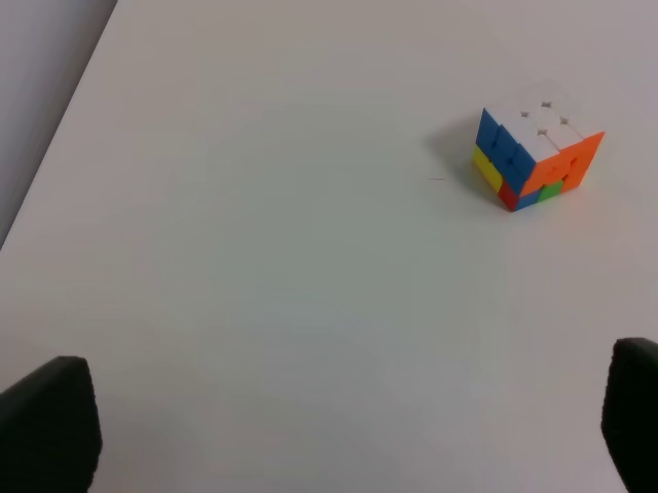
hmm, the puzzle cube... left of my hand or right?
Right

What's the depth of the puzzle cube in this frame? [mm] No need to be exact. Write numbers in words.
Four hundred millimetres

